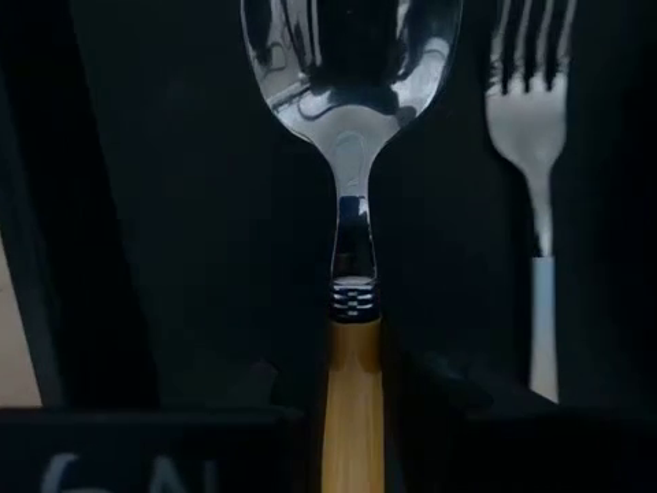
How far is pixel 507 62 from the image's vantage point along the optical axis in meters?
0.115

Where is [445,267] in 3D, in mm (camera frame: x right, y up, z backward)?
(32, -6, -123)

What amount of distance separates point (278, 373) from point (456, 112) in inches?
3.26

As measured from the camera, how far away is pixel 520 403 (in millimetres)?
62

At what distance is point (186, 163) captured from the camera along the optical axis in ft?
0.395

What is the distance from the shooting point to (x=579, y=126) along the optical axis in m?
0.121

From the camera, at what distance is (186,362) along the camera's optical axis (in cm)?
12.6

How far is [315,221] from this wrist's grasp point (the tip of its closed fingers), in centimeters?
3.2

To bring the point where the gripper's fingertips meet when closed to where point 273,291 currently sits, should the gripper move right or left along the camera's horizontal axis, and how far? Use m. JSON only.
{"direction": "left", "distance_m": 0.023}

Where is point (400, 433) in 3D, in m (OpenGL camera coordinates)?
(0.014, -0.036, -0.085)

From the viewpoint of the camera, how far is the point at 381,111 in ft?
0.352

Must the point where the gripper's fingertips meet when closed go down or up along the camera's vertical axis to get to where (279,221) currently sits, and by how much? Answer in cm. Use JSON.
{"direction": "up", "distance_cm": 2.7}

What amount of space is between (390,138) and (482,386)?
0.208 ft

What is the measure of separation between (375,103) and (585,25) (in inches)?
2.47

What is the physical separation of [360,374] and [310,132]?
0.057 meters

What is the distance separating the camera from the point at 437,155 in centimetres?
11.7

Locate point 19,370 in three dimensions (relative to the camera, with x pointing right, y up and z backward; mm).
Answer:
(-96, -38, -133)

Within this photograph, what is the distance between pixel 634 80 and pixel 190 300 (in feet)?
0.444

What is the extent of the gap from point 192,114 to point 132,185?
2.6 cm

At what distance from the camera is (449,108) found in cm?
11.6

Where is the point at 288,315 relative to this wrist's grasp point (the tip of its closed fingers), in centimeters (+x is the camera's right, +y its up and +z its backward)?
(-1.9, 0.1, -1.5)

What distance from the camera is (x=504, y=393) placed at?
6.4cm
